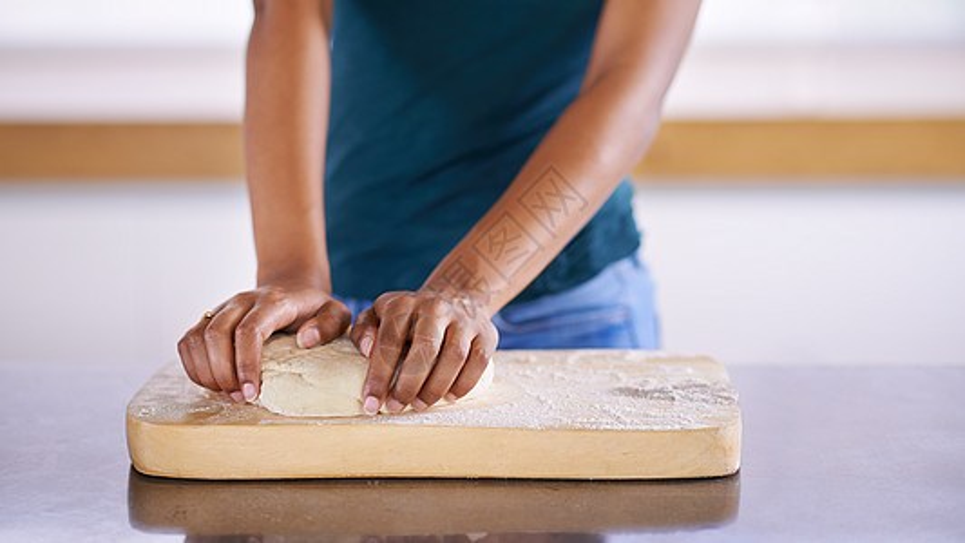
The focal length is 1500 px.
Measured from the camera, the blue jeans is 1.40 metres away.
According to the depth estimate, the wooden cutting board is 1.04 metres from the camera.
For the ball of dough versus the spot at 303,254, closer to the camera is the ball of dough.
